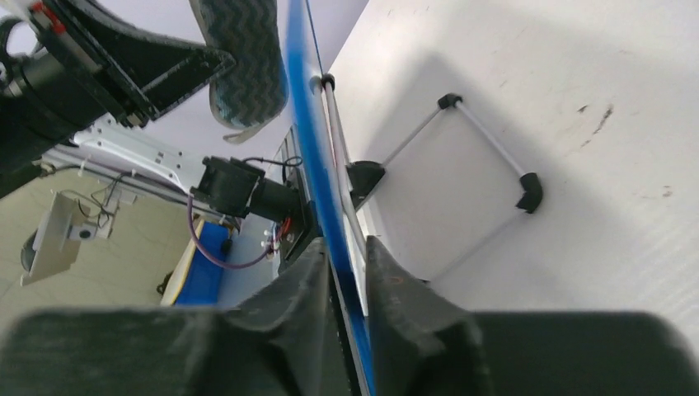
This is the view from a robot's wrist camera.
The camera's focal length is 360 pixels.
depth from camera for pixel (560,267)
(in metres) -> The camera is 0.185 metres from pixel (560,267).
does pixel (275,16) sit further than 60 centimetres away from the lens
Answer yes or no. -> No.
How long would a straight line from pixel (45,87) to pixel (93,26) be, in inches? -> My estimate is 2.3 inches.
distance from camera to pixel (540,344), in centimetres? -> The depth is 3.2 centimetres.
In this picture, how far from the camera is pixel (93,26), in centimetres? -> Looks like 25.3 centimetres.
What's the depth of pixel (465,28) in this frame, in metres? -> Around 0.352 metres.
